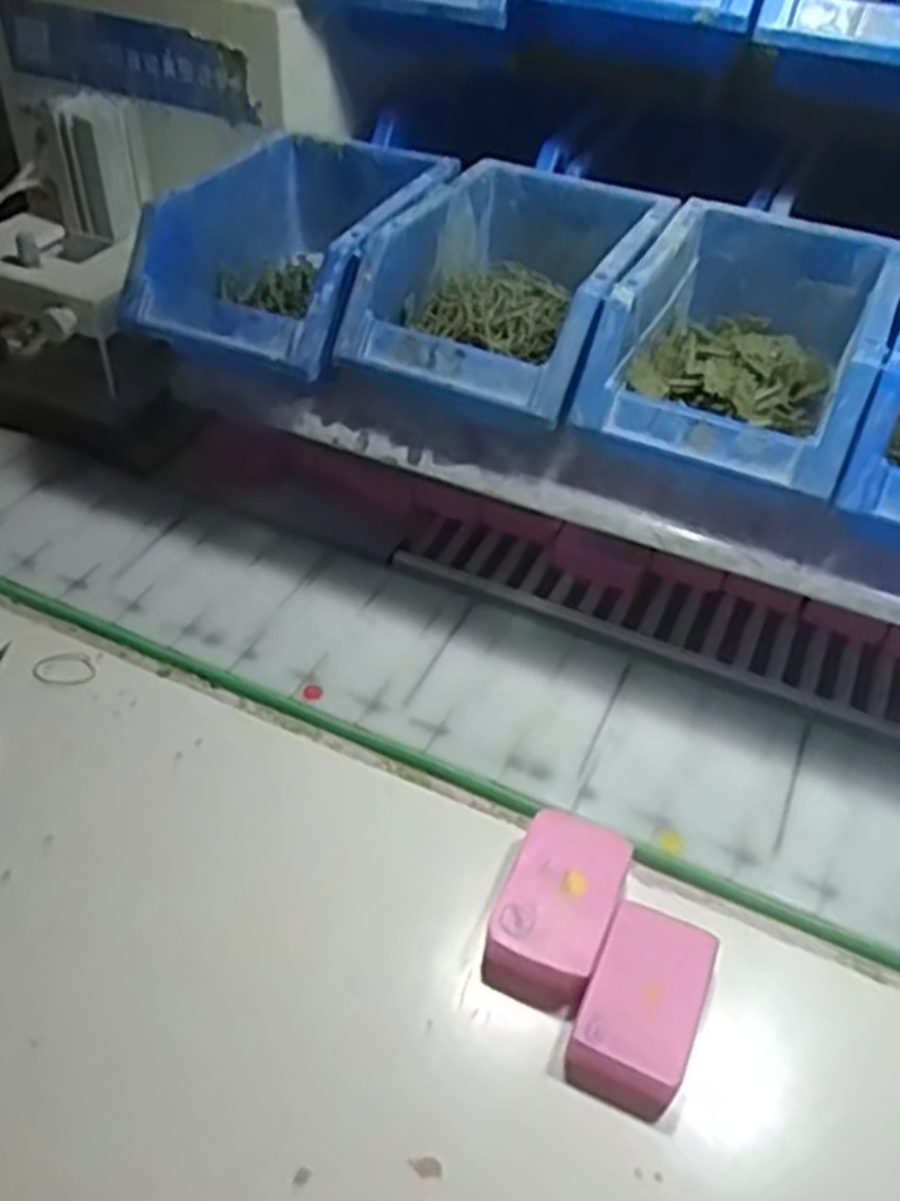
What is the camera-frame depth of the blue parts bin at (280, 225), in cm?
53.9
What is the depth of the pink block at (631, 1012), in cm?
38.0
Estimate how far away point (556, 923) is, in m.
0.400
